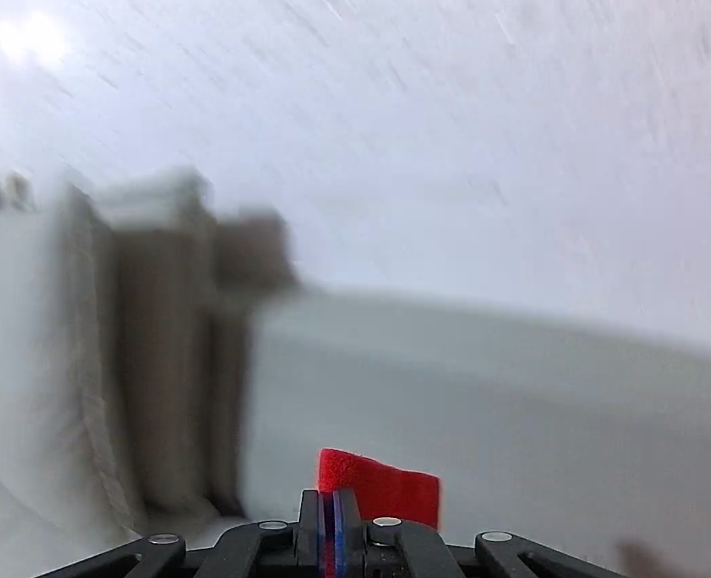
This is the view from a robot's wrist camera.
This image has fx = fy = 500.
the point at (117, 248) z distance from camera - 60.4 centimetres
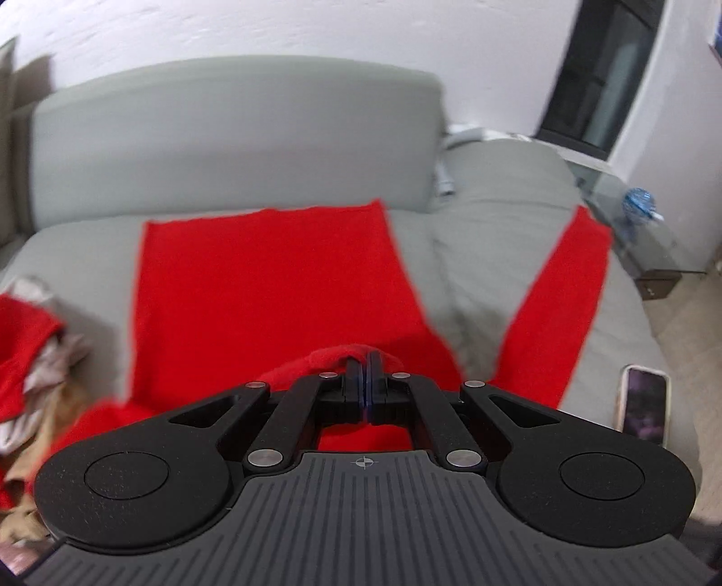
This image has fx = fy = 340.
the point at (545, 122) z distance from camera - 85.8 centimetres
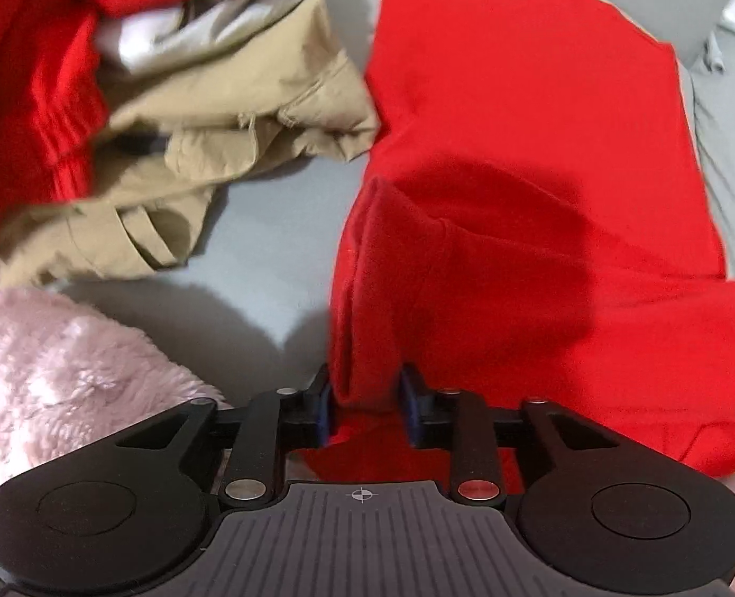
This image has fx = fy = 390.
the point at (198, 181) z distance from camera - 15.1 centimetres
